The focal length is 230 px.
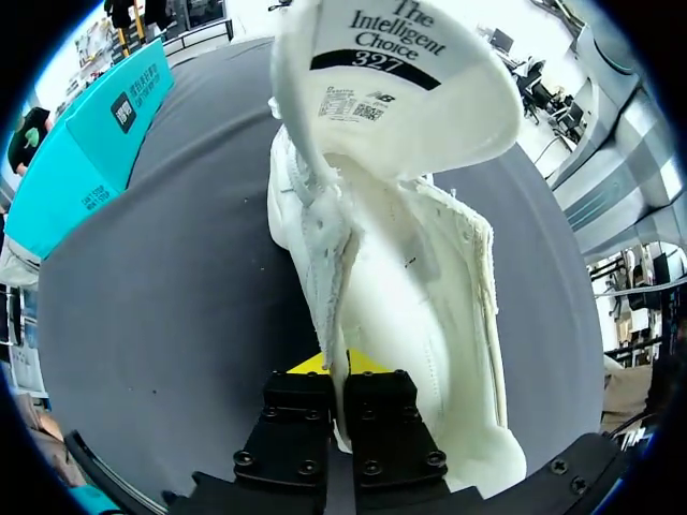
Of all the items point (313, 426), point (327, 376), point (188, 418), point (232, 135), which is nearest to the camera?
point (313, 426)

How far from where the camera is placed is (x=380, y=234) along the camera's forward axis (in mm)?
161

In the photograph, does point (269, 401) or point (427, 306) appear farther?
point (427, 306)

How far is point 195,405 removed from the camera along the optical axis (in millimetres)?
123

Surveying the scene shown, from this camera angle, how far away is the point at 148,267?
0.15 metres

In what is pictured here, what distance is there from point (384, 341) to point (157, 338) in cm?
18.3

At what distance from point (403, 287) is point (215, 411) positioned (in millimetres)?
172

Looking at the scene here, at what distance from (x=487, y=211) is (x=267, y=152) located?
0.25 metres

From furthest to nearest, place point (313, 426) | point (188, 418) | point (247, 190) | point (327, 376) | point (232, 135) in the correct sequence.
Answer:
point (232, 135)
point (247, 190)
point (188, 418)
point (327, 376)
point (313, 426)

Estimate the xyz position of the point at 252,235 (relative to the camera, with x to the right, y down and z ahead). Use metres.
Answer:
(-0.073, -0.023, 0.176)

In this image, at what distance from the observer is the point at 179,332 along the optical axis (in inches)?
5.57

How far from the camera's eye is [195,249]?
166mm

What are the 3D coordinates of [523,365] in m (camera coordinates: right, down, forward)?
(0.188, 0.106, 0.160)

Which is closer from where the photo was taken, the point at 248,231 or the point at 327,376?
the point at 327,376

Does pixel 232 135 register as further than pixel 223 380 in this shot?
Yes

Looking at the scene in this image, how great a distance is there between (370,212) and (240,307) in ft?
0.39

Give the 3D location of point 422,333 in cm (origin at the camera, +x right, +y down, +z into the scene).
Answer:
(5.7, 4.9, 14.7)

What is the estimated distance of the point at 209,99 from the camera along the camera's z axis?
24.4 cm

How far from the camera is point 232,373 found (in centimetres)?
13.8

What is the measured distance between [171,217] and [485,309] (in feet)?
0.92

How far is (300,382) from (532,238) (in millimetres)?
309

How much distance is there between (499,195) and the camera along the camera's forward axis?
230 millimetres

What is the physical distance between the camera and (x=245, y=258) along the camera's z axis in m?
0.17
